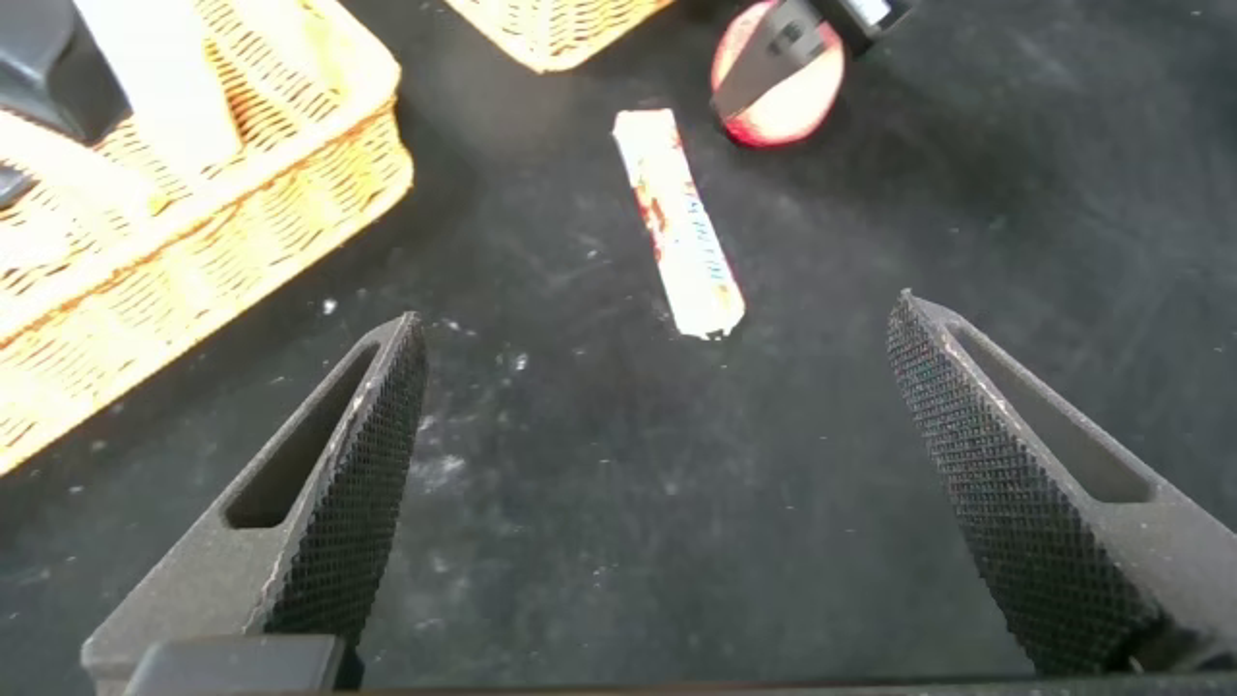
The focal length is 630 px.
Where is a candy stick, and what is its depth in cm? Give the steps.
Pixel: (675, 221)
Edges: (647, 232), (706, 212)
Size in pixels = √((706 - 647)² + (232 - 212)²) = 62 px
Physical size ≈ 3.1 cm
Depth = focal length × physical size / size in pixels = 630 × 3.1 / 62 = 31.5 cm
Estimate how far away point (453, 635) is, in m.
0.237
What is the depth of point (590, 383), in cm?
28.7
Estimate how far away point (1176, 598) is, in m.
0.064
